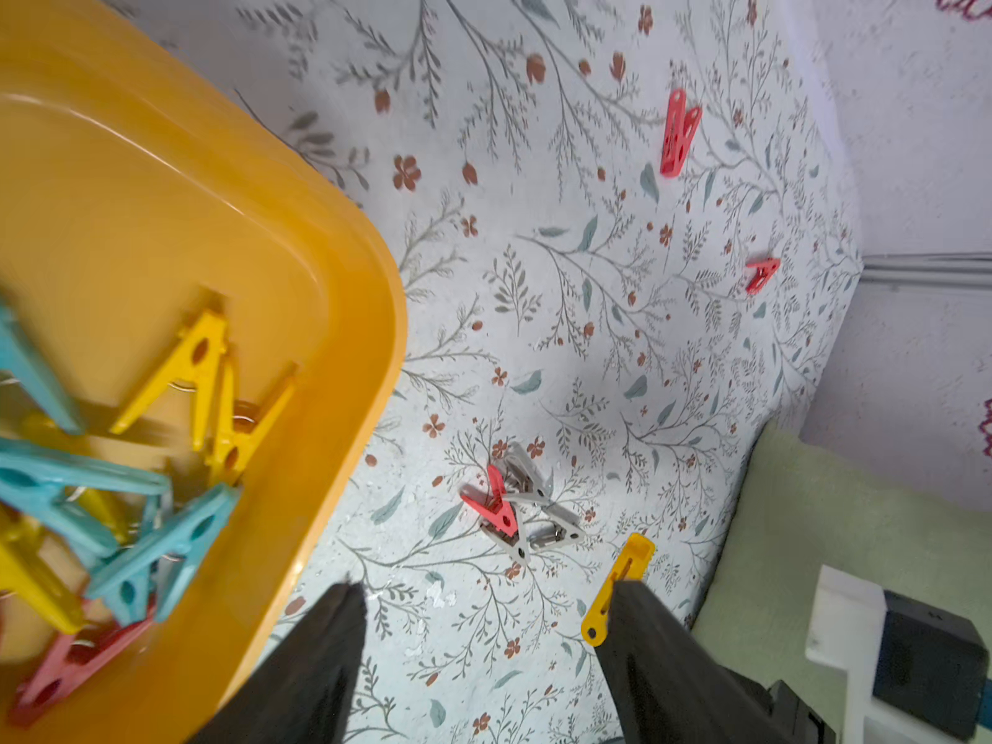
Query: From the wrist cam's point of view, where is the yellow clothespin at x=193, y=363 relative to the gripper's aim, horizontally and vertically, in cm? Positive means left and down.
Result: (+12.4, -1.3)
Query: By how much should the gripper move forward to bring its tips level with the red clothespin at x=681, y=119, in cm?
Result: 30.7
Query: Is the yellow clothespin at x=193, y=363 beyond where the jaws end up after a 5 cm advance along their pointing direction? Write 1 for yes and 0 for no.
Result: 1
Query: pointing at the red clothespin at x=681, y=119: required horizontal and vertical move
Report lengths in cm. Use signs: + is left and down.
Result: (-14.4, -10.4)
